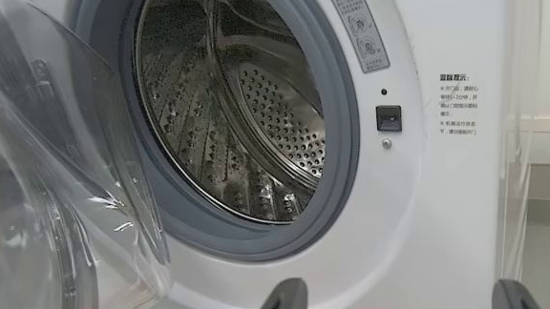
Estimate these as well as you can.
Input: Where along the depth axis is point [332, 13], counting from the camera? Answer in cm. No need to be exact. Spell it out.
Output: Thirty-nine centimetres
Input: Where along the depth axis is point [509, 216], counting from the camera? Answer in cm. No need to be exact. Spell it out.
Output: Forty-one centimetres
Input: Where along the depth axis is point [382, 100], counting from the camera? Answer in cm. No need to be exact. Spell it out.
Output: Thirty-nine centimetres
Input: Where along the depth axis is point [406, 150], counting from the camera? Answer in cm. No need to be exact. Spell it out.
Output: Thirty-nine centimetres
